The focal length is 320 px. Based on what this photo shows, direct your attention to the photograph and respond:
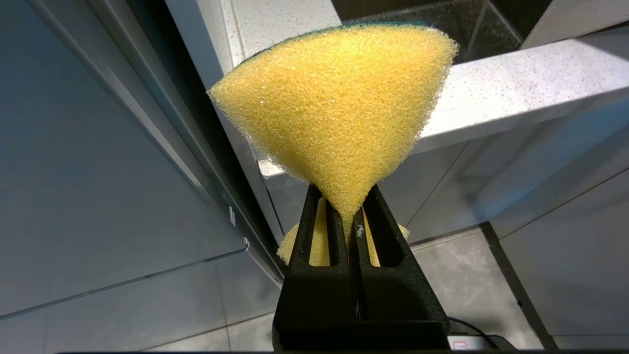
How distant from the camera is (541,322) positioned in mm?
996

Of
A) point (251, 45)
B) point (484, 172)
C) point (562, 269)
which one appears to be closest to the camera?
point (251, 45)

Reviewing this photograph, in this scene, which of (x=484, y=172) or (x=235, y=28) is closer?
(x=235, y=28)

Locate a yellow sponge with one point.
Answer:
(339, 113)

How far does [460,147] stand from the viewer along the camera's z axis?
468mm

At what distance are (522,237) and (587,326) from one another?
10.38 inches

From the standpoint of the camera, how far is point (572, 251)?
31.56 inches

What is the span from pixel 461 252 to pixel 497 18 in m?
0.789

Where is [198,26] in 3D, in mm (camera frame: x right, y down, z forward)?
(-79, -103, 210)

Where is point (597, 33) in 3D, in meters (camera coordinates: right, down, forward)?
(0.421, -0.224, 0.479)

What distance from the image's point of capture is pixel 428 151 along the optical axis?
17.53 inches

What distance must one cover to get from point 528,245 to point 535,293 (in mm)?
166

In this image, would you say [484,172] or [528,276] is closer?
[484,172]

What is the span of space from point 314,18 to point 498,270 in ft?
3.642

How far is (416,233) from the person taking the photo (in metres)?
0.951

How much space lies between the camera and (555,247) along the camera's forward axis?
2.810 ft

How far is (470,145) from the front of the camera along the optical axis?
466mm

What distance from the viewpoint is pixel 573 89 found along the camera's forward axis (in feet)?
1.404
